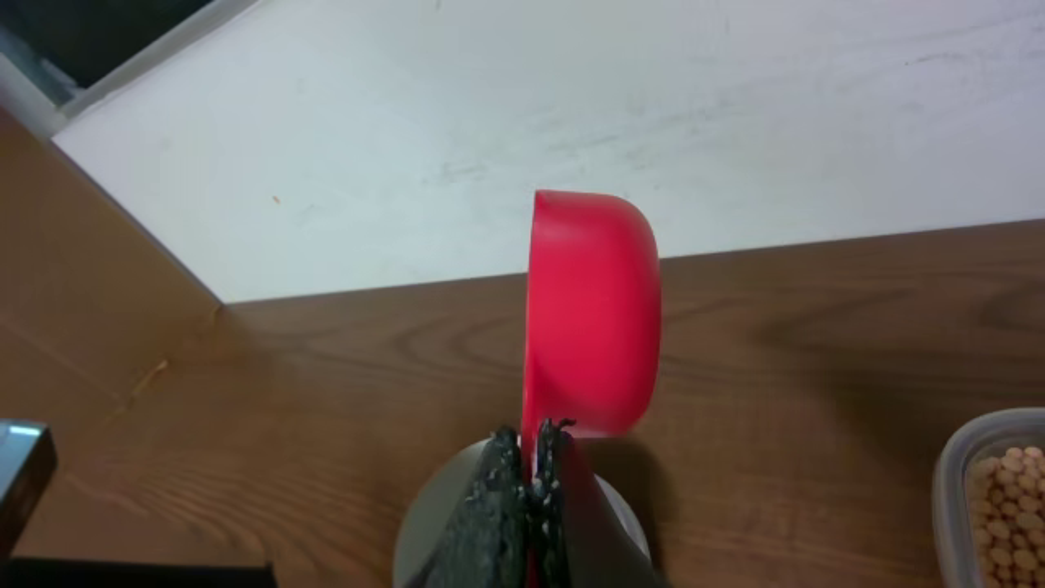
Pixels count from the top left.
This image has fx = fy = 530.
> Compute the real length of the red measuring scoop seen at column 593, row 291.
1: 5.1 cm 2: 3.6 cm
1
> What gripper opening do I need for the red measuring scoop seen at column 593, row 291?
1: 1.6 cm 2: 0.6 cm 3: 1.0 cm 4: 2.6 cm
4
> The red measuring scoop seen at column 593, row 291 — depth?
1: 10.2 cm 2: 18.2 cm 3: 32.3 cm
1
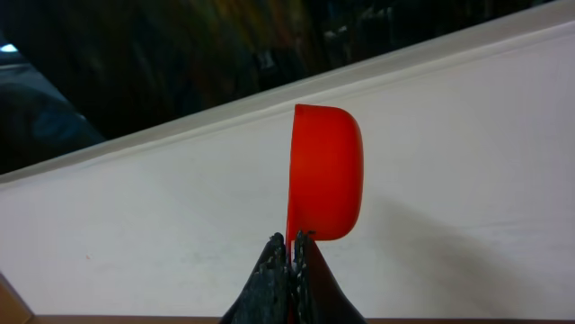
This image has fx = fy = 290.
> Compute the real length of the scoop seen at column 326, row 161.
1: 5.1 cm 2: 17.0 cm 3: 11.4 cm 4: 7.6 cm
1
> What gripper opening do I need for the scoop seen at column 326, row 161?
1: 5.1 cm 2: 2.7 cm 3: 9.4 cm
2
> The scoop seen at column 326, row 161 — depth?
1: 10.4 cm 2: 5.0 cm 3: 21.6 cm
1
